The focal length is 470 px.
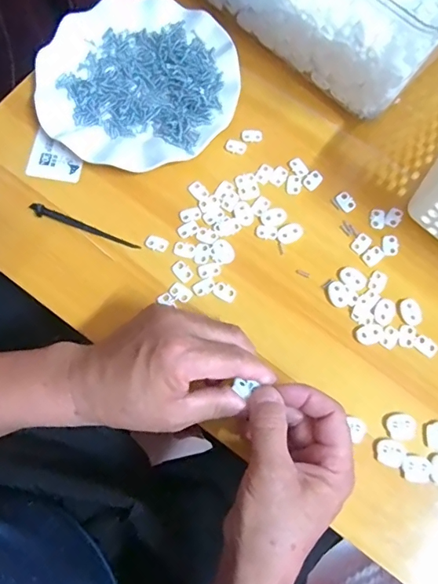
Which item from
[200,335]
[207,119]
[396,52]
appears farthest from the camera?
[207,119]

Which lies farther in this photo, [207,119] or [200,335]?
[207,119]

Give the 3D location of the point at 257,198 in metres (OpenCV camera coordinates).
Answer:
(0.035, -0.085, 0.425)

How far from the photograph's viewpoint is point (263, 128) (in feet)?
1.462

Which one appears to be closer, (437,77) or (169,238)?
(169,238)

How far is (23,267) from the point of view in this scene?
404 millimetres

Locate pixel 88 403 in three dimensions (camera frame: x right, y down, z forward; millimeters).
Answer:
(-86, 73, 307)

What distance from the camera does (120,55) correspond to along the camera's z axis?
0.455 metres

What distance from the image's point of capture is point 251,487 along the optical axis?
0.942 feet

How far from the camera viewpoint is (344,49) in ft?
1.260

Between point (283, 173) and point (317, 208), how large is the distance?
4.6cm

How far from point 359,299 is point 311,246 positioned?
0.203 feet

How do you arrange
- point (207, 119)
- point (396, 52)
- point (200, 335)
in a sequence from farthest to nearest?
point (207, 119) > point (396, 52) > point (200, 335)

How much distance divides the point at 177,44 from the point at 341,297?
0.288 m

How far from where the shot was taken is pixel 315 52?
0.412 metres

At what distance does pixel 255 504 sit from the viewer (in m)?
0.283

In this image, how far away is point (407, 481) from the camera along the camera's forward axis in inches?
14.29

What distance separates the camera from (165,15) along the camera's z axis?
1.502 ft

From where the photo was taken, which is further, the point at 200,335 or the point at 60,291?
the point at 60,291

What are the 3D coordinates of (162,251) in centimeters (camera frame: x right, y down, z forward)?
(-5.0, -3.6, 41.1)

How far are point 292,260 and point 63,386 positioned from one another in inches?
8.51

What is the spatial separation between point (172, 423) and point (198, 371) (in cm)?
4.5

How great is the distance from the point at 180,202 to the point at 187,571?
329mm
